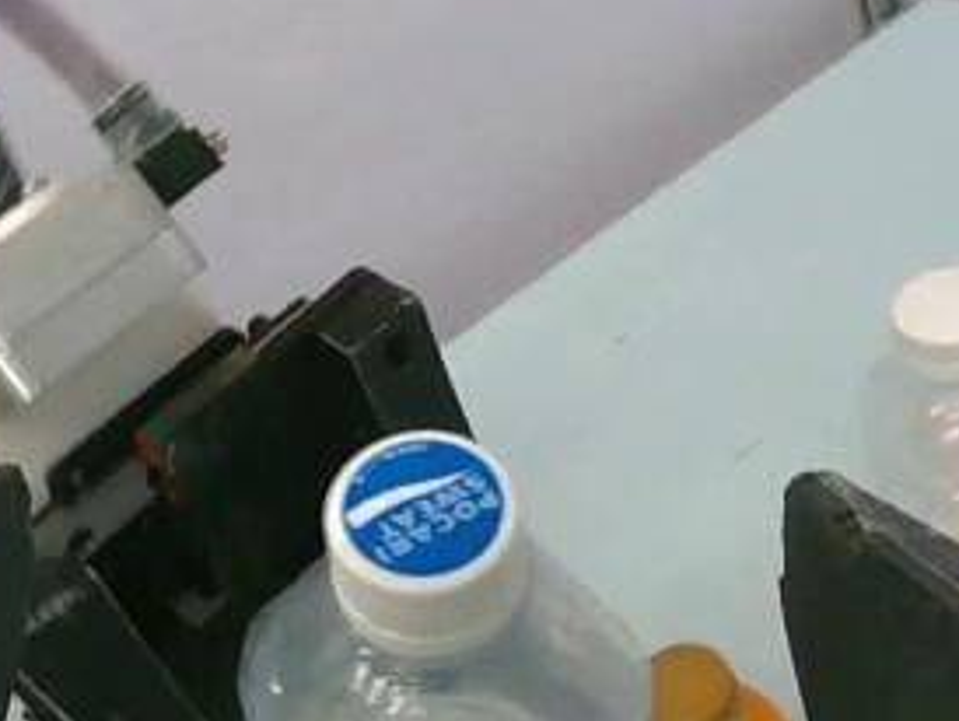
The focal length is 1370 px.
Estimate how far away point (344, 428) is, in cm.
28.9
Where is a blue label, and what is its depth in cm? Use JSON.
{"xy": [425, 505], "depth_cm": 20.2}
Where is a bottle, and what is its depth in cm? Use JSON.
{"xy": [442, 691], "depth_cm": 21.5}
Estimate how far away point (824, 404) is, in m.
0.750
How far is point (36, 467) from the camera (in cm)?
25.3
